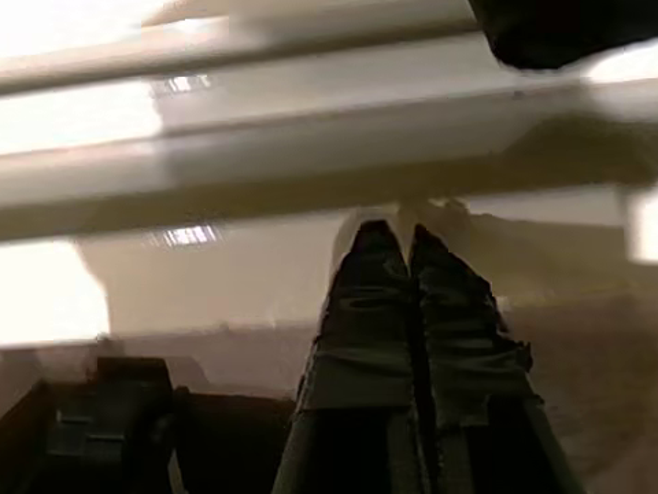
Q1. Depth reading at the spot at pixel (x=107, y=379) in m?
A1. 0.657 m.

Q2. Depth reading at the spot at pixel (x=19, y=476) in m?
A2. 0.528 m.

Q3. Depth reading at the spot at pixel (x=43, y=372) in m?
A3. 0.663 m.

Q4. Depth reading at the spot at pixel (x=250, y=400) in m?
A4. 0.646 m.

